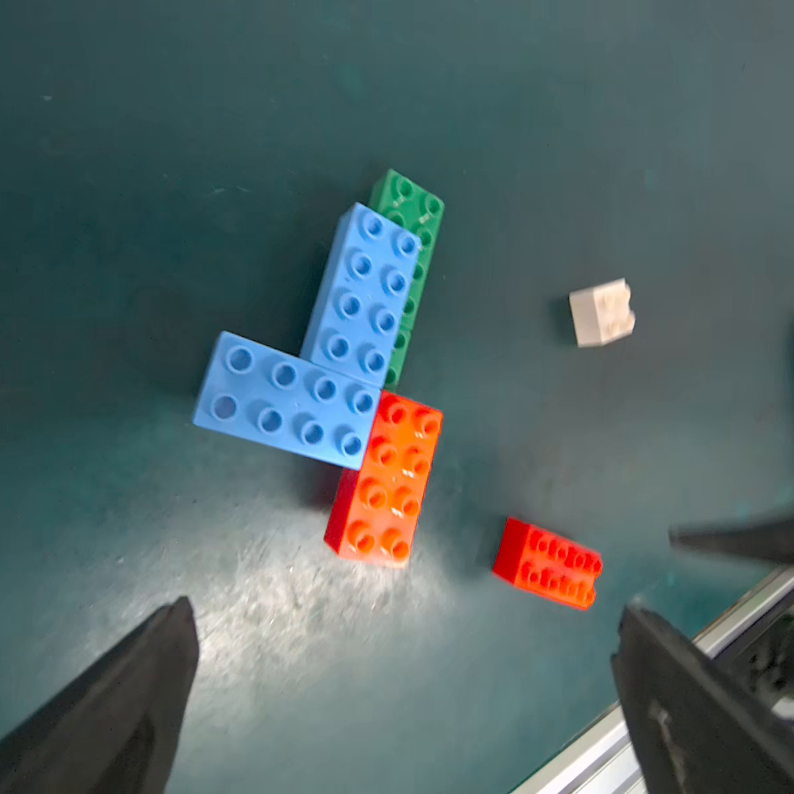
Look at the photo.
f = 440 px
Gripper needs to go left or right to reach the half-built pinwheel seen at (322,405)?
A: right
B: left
B
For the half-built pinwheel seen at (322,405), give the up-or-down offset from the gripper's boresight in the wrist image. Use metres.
up 0.008m
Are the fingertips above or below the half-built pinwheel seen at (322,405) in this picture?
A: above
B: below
B
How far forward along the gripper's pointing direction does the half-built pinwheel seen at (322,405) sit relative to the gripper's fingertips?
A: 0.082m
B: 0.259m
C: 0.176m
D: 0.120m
A
